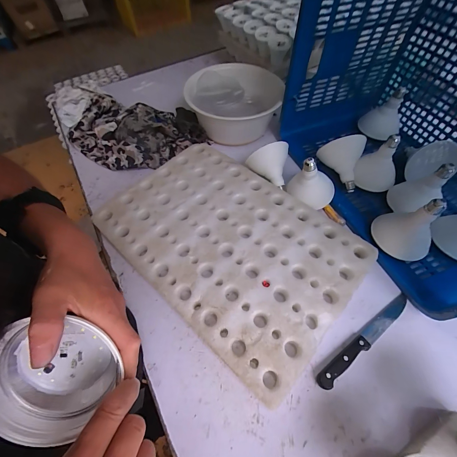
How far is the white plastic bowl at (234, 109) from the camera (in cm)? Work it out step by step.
Edges: (183, 95), (283, 95)
Real size across the line of sight: about 30.5 cm
Size in the image = 283 - 183 = 100 px
Focal length: about 240 px
Depth = focal length * real size / size in the image = 240 * 30.5 / 100 = 73.2 cm
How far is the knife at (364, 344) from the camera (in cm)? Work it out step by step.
Edges: (406, 296), (319, 386)
Real size across the line of sight: about 22.5 cm
Size in the image = sqrt((406 - 319)^2 + (386 - 296)^2) = 125 px
Depth = focal length * real size / size in the image = 240 * 22.5 / 125 = 43.2 cm
